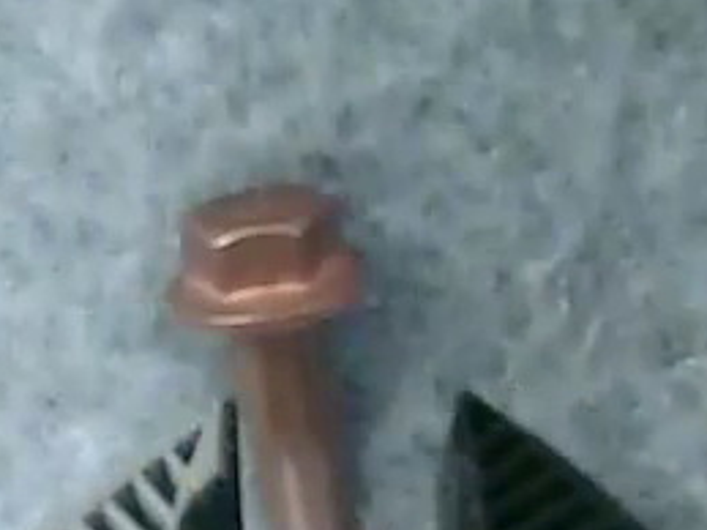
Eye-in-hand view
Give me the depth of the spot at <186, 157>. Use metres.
0.133 m
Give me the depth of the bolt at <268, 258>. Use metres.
0.119 m
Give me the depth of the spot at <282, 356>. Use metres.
0.125 m
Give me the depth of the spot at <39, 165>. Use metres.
0.132 m
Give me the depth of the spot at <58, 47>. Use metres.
0.130 m
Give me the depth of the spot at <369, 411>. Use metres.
0.141 m
